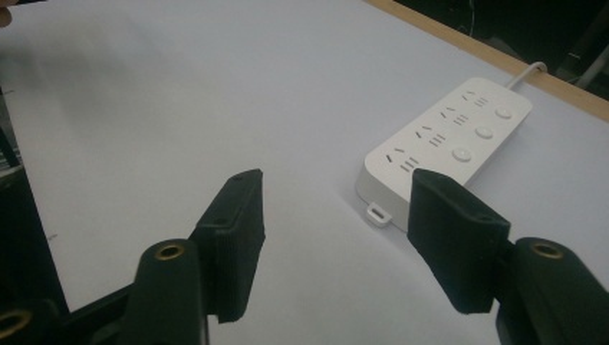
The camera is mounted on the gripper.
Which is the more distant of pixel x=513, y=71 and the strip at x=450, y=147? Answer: Looks like pixel x=513, y=71.
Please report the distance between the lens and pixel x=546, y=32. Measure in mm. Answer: Approximately 1445 mm.
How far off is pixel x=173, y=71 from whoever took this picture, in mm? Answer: I'd estimate 349 mm.
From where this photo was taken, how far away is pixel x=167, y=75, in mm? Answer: I'd say 342 mm.
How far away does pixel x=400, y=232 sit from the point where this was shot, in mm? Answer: It's roughly 233 mm from the lens.
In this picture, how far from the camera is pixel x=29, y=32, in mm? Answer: Somewhere near 377 mm.
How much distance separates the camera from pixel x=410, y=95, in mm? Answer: 352 mm.
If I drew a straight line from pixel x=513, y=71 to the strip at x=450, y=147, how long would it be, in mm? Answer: Straight line: 289 mm.
